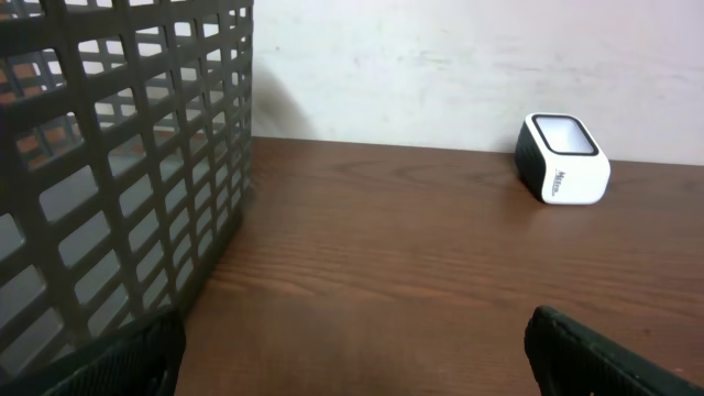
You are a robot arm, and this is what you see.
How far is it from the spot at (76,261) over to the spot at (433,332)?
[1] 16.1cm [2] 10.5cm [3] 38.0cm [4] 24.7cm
[4] 24.7cm
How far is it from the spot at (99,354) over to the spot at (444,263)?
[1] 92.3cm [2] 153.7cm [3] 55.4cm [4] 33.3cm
[4] 33.3cm
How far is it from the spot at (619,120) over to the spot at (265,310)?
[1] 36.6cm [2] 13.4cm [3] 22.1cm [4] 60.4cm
[4] 60.4cm
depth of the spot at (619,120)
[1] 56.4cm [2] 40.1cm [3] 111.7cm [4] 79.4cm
[1] 56.4cm
